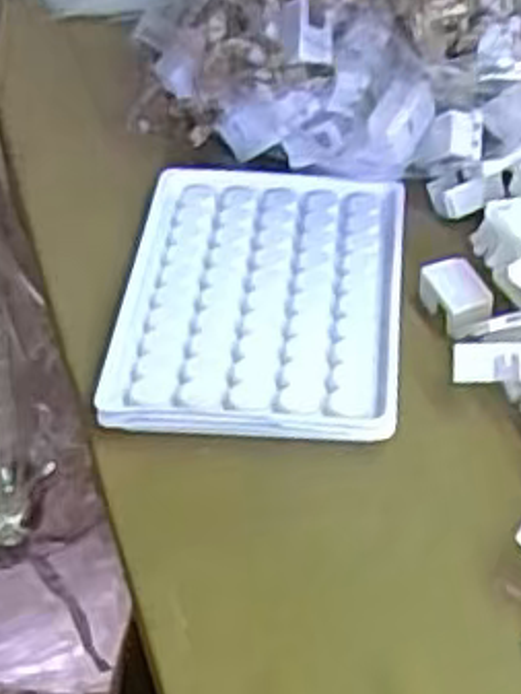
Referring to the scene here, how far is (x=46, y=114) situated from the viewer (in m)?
0.530

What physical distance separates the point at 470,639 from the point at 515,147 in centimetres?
18.8

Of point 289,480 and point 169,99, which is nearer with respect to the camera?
point 289,480

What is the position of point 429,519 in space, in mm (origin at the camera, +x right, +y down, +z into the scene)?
(51, 52, 359)

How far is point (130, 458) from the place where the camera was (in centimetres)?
38.4

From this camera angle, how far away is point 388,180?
45.2 centimetres

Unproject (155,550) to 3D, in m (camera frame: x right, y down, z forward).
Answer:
(-0.030, 0.060, 0.355)

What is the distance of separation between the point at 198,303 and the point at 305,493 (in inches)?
3.33

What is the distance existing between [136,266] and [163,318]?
0.026m

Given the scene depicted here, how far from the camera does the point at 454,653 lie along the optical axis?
12.86 inches

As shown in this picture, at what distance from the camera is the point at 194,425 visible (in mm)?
382

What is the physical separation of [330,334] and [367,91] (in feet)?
0.327

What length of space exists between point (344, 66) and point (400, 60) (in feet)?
0.078

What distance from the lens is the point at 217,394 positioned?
38.3cm

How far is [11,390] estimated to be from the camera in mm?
458

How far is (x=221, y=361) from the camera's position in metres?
0.394

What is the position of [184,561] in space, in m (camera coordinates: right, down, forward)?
(-0.022, 0.062, 0.351)

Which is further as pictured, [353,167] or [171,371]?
[353,167]

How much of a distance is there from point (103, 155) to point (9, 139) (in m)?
0.050

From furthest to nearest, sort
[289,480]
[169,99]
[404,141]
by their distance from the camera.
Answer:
1. [169,99]
2. [404,141]
3. [289,480]

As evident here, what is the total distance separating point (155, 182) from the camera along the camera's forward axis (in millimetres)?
462

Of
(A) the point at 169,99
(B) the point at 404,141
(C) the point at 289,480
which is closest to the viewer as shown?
(C) the point at 289,480
